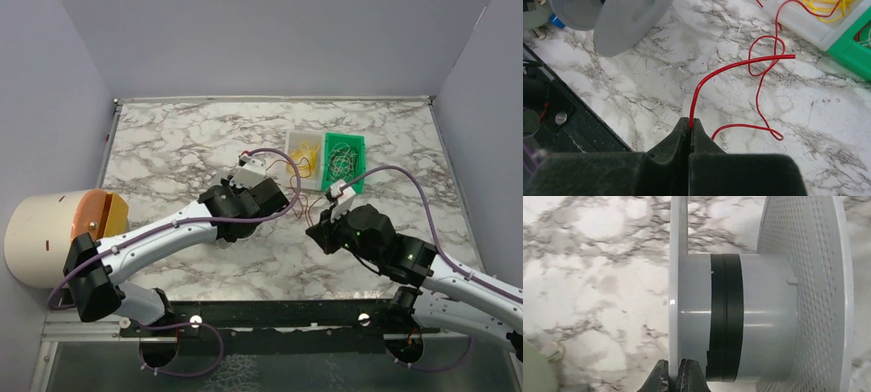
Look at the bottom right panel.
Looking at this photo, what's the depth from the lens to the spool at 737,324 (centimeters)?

It's roughly 16.8 cm from the lens.

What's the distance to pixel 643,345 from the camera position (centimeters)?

Somewhere near 37.7 cm.

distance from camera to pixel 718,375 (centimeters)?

18.2 cm or so.

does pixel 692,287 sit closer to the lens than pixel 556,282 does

Yes

